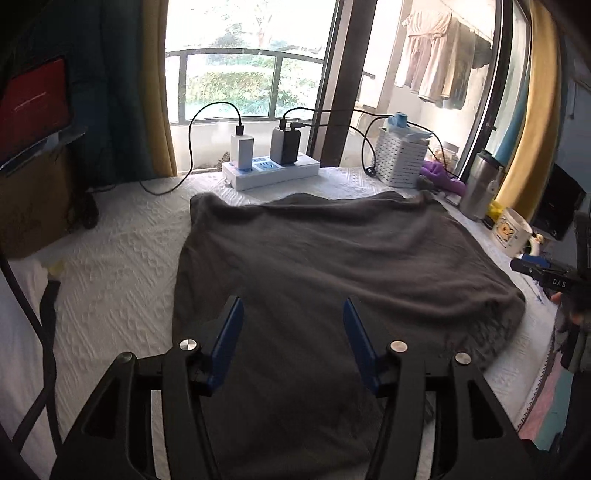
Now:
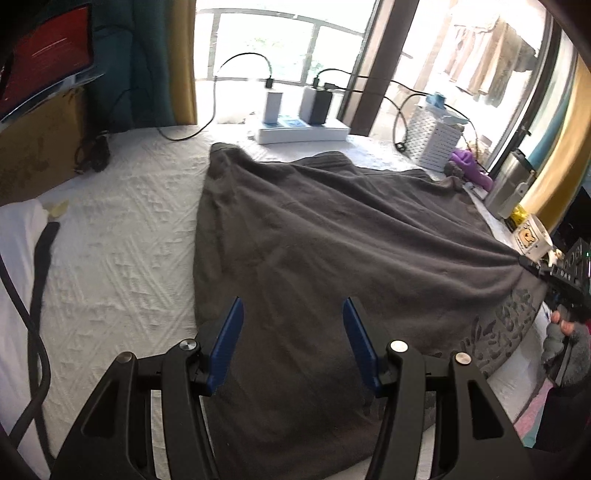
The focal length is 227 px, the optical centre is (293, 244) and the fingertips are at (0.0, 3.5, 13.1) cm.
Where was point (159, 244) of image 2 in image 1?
[159, 298]
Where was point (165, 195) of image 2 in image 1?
[158, 251]
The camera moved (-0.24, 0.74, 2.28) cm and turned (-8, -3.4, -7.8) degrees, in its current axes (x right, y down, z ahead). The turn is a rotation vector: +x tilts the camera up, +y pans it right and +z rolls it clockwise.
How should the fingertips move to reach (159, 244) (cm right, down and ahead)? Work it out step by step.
In image 1: (159, 298)
Lens distortion: too large to triangulate
Depth by eye ≈ 18.3 cm
Right of the camera ≈ -12.3 cm
Down from the camera ≈ 0.0 cm
Offset = (right, down, depth) − fingertips = (-12.3, 0.0, 18.3) − (0.0, 3.5, 13.1) = (-12.3, -3.5, 5.2) cm
Is that point where the fingertips would close? no
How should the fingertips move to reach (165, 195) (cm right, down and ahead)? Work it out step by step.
In image 1: (158, 251)
Lens distortion: too large to triangulate
Depth by eye ≈ 22.1 cm
Right of the camera ≈ -14.3 cm
Down from the camera ≈ -5.5 cm
Offset = (right, down, depth) − fingertips = (-14.3, -5.5, 22.1) − (0.0, 3.5, 13.1) = (-14.3, -9.0, 9.0) cm
Is that point where the fingertips would close? no
